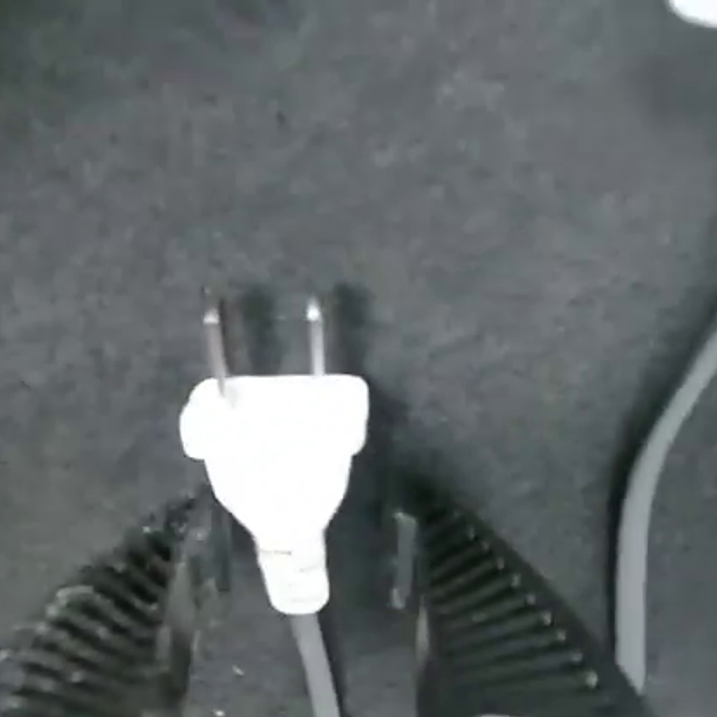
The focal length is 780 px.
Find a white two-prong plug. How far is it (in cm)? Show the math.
Position in the image: (277, 440)
Edge pixels: (181, 430), (350, 469)
Size in pixels = sqrt((350 - 181)^2 + (469 - 430)^2) = 173 px
Real size: about 2.4 cm
Depth = focal length * real size / size in pixels = 780 * 2.4 / 173 = 10.8 cm
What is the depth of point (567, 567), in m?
0.122
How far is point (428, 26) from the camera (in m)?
0.086
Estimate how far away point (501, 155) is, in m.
0.092
